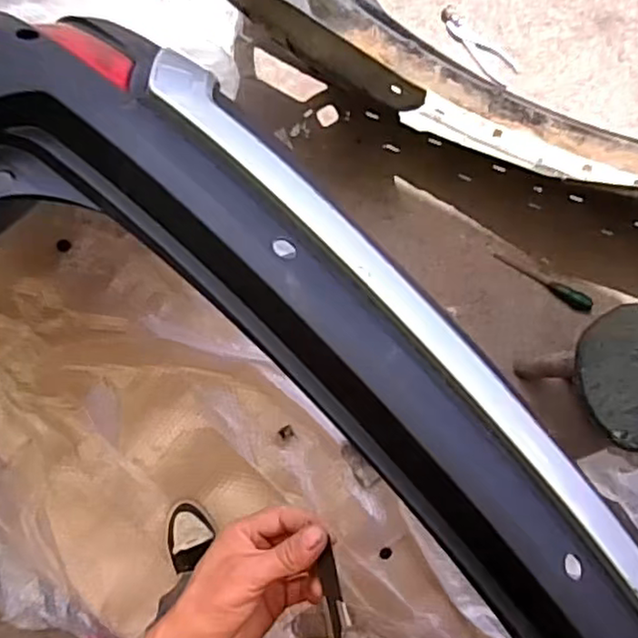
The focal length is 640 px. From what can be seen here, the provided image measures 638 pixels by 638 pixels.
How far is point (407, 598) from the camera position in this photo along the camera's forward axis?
4.284ft

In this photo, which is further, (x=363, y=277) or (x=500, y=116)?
(x=500, y=116)

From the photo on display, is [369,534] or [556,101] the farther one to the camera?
[556,101]

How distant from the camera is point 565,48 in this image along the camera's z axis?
1617mm

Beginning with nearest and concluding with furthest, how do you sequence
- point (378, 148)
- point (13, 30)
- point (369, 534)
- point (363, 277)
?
point (363, 277) → point (13, 30) → point (369, 534) → point (378, 148)

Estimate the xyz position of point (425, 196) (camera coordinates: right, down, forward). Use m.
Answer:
(0.244, -0.267, 1.517)

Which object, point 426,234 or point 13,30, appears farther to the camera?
point 426,234

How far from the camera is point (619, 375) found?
1.17 m

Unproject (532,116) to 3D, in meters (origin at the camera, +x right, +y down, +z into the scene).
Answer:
(0.480, -0.442, 1.517)

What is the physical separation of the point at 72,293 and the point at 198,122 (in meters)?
0.70

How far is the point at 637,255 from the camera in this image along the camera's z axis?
1.56 meters

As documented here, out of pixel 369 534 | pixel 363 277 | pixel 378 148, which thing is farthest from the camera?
pixel 378 148

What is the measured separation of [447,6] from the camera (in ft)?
5.29

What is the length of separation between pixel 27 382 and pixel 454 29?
1.25 meters

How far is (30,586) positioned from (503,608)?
0.96 meters

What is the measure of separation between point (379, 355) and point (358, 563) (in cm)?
76.2

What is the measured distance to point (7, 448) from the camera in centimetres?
128.9

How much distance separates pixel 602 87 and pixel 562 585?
1.31 meters

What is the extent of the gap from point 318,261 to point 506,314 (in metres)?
0.88

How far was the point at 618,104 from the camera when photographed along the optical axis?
5.286 ft

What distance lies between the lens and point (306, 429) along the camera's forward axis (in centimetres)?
134.0

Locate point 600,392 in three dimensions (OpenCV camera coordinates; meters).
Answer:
(0.507, 0.140, 1.153)

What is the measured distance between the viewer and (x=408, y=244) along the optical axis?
1530 millimetres
